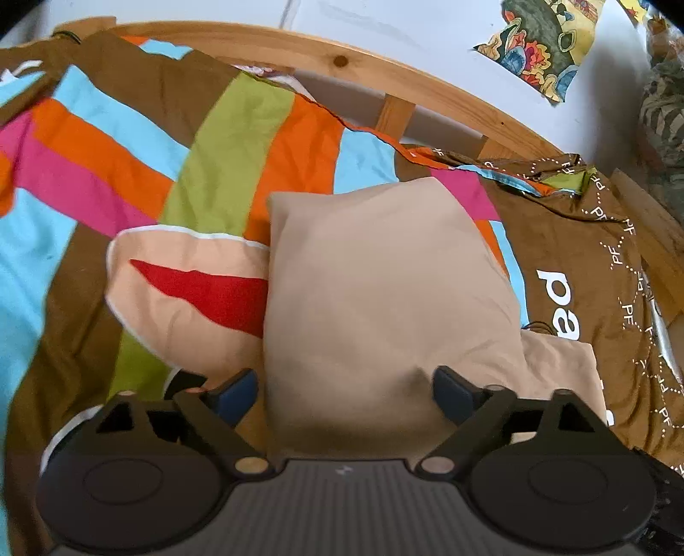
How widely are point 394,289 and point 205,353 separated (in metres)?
0.130

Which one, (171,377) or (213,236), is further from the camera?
(213,236)

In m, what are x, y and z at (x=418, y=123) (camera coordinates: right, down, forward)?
(0.113, -0.278, 0.454)

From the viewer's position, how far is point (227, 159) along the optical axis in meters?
0.273

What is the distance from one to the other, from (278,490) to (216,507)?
0.041 ft

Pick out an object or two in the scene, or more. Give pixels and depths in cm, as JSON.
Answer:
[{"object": "large beige garment", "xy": [375, 290], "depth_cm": 16.3}, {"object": "striped bedspread", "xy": [222, 141], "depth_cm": 26.9}, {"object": "wooden bed rail", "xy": [384, 72], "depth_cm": 38.3}]

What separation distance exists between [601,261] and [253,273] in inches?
19.93

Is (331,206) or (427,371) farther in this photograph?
(331,206)

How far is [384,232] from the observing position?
7.24 inches

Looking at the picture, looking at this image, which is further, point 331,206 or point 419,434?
point 331,206

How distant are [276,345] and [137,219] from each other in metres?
0.160

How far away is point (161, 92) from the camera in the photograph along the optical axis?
0.221m

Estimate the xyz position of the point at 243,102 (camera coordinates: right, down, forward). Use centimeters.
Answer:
(-11.4, -21.0, 28.6)

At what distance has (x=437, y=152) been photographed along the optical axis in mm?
480

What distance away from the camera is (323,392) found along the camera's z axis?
136 millimetres

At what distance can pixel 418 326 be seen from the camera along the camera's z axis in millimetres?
161

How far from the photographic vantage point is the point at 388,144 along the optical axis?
425mm

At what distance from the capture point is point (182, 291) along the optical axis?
0.213 metres
